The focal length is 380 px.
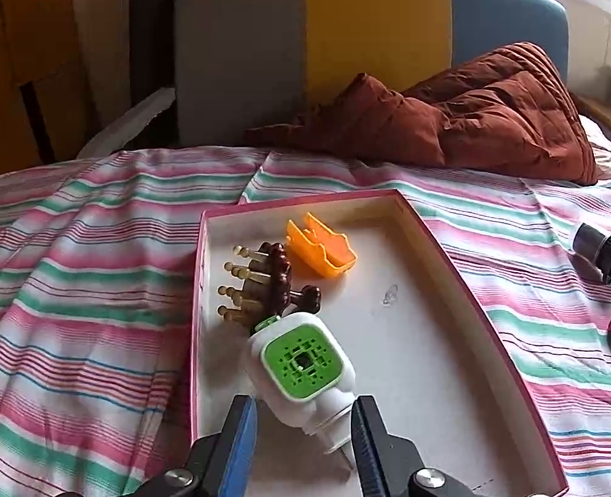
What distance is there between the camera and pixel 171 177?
0.468m

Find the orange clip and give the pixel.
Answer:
[321,246]

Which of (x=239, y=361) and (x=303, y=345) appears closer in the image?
(x=303, y=345)

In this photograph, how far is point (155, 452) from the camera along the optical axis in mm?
187

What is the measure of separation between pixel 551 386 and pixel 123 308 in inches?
13.40

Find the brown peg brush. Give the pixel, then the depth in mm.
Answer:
(272, 281), 229 mm

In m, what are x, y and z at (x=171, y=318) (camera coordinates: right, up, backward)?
(-0.104, -0.052, -0.278)

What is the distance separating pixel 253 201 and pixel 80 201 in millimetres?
252

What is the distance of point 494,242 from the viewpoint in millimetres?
349

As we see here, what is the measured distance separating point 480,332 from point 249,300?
0.153 metres

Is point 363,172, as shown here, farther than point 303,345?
Yes

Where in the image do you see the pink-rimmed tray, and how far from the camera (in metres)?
[490, 349], 0.217 metres

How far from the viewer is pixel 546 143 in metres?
0.479

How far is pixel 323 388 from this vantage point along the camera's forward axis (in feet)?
0.591

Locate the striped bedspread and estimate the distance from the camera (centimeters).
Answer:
(66, 306), 29.5 centimeters

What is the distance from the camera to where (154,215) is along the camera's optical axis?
0.387m

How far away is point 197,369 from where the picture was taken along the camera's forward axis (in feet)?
0.692

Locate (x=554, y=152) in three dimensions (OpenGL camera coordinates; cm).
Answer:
(36.1, 15.5, -45.8)

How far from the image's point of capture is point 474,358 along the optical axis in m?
0.232

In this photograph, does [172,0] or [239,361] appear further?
[172,0]

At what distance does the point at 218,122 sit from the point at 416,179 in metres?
0.747
